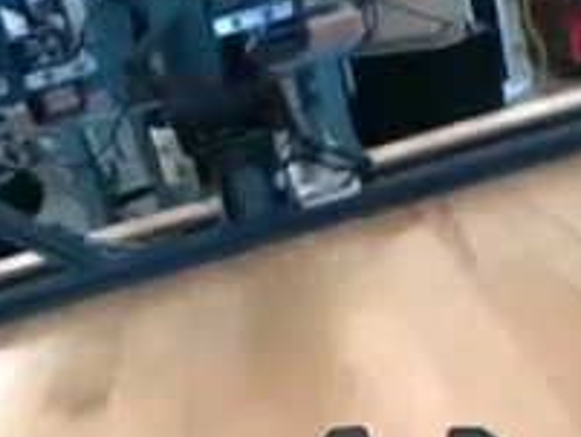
Input: Depth of pixel (85,85) from the viewer?
(A) 59.9 centimeters
(B) 120.9 centimeters
Output: (A)
Input: From the camera's viewpoint, is pixel (290,224) closer in than pixel (290,293)?
(A) No
(B) Yes
Output: (A)
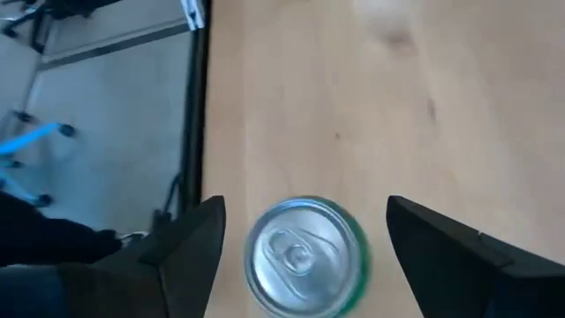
Input: Depth of pixel (380,80) from the viewer?
(A) 4.4 centimeters
(B) 29.4 centimeters
(C) 8.3 centimeters
(D) 15.7 centimeters
Output: (B)
Input: From the camera's viewpoint, is pixel (156,255) closer in than pixel (517,99)?
(A) No
(B) Yes
Output: (B)
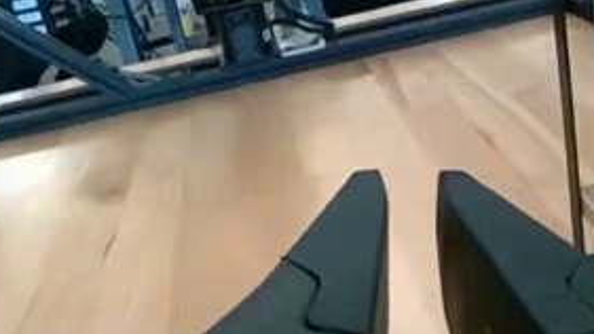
Input: Depth of pixel (332,294) from the viewer?
(A) 7.0 centimeters
(B) 11.8 centimeters
Output: (A)
Input: From the camera's viewpoint, is pixel (521,252) closer in than pixel (305,39)?
(A) Yes
(B) No
Output: (A)
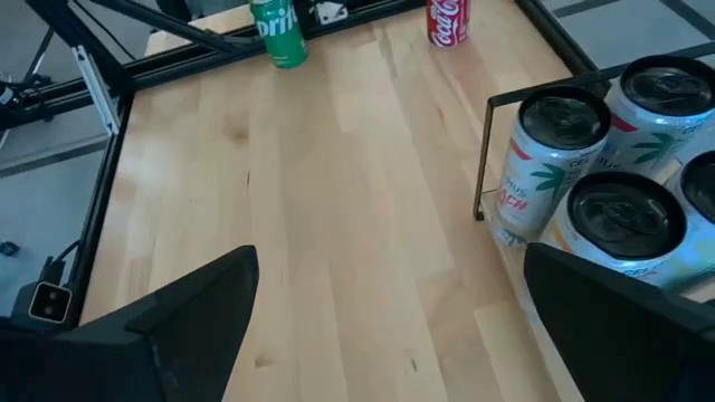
Input: Depth of pixel (66,197) from the viewer?
(A) 121.6 centimeters
(B) 270.5 centimeters
(C) 181.3 centimeters
(D) 81.5 centimeters
Output: (C)
Input: From the camera's viewpoint, is pixel (373,54) closer in than pixel (570,160)?
(A) No
(B) Yes
Output: (A)
